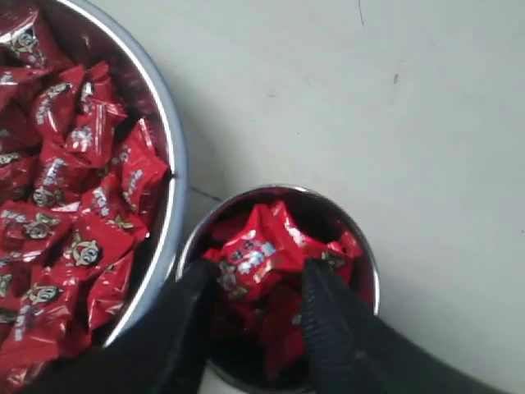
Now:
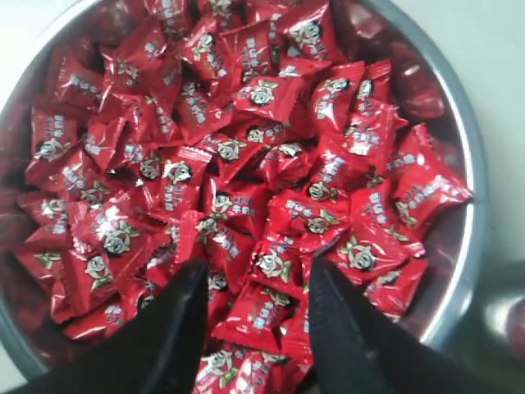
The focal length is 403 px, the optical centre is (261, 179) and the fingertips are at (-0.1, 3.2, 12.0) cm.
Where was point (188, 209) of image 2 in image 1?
out of view
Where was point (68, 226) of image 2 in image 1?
out of view
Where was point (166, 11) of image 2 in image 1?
out of view
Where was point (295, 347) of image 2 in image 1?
[8, 362]
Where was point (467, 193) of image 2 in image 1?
[165, 169]
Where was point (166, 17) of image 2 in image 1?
out of view
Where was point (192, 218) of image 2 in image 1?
out of view
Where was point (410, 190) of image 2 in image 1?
[128, 178]
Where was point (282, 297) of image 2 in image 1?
[8, 315]
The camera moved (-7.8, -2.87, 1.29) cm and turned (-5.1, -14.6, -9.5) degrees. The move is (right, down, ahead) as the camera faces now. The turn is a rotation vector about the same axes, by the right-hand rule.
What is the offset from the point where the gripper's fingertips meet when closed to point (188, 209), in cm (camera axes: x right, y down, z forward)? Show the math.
In image 1: out of view, so can't triangulate
Estimated depth ≈ 20.2 cm
Right of the camera = (x − centre x) × depth / focal length = (188 − 261) × 20.2 / 403 = -3.7 cm
Down from the camera = (y − centre y) × depth / focal length = (209 − 179) × 20.2 / 403 = 1.5 cm
From the fingertips = (right, down, depth) − fingertips = (-3.7, 1.5, 20.2) − (-0.1, 3.2, 12.0) = (-3.6, -1.7, 8.2) cm
Would the fingertips close on that exact spot? no
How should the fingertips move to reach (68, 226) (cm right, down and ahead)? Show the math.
In image 1: out of view, so can't triangulate
Estimated depth ≈ 20.1 cm
Right of the camera = (x − centre x) × depth / focal length = (68 − 261) × 20.1 / 403 = -9.6 cm
Down from the camera = (y − centre y) × depth / focal length = (226 − 179) × 20.1 / 403 = 2.3 cm
From the fingertips = (right, down, depth) − fingertips = (-9.6, 2.3, 20.1) − (-0.1, 3.2, 12.0) = (-9.5, -0.9, 8.1) cm
Would the fingertips close on that exact spot? no
